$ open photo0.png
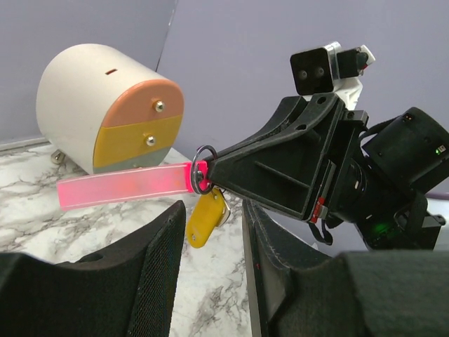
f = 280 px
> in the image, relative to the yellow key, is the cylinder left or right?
Left.
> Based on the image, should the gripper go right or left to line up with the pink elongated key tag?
Left.
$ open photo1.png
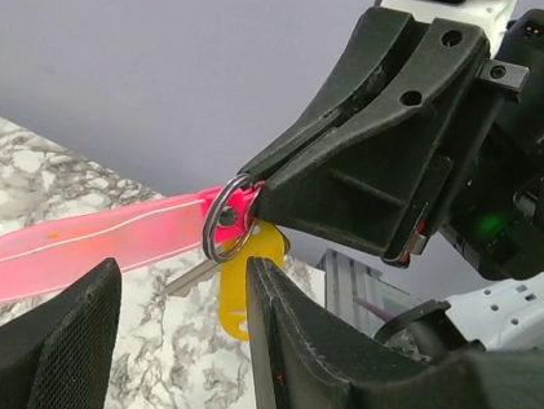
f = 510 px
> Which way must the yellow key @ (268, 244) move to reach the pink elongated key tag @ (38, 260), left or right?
Left.
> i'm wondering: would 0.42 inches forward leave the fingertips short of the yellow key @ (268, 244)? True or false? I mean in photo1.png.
True.
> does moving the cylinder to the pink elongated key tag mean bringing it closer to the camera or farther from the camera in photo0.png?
Closer.
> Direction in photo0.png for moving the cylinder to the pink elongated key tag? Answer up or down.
Down.
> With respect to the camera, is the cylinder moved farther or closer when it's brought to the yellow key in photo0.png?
Closer.
